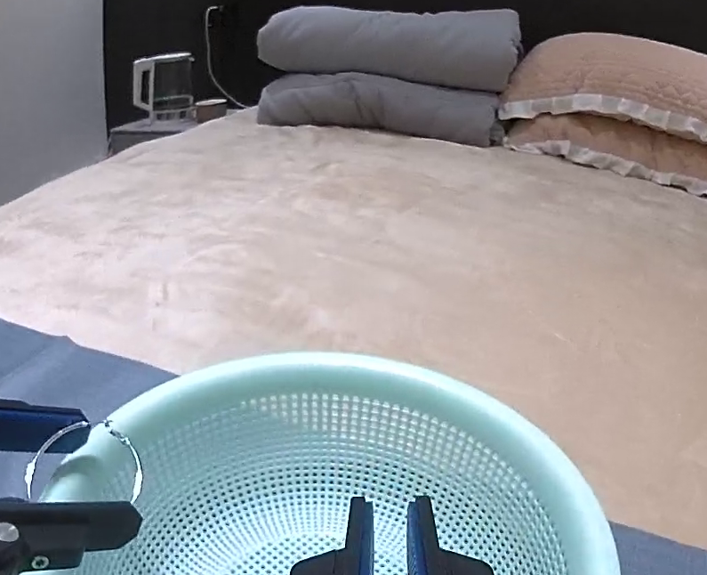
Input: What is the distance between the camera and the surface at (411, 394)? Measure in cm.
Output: about 24.1 cm
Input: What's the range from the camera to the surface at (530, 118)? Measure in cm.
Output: about 118.4 cm
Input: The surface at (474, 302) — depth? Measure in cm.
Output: about 46.9 cm
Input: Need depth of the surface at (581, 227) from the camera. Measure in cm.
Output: about 69.7 cm
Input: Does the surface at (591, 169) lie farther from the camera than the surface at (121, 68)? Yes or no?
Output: no
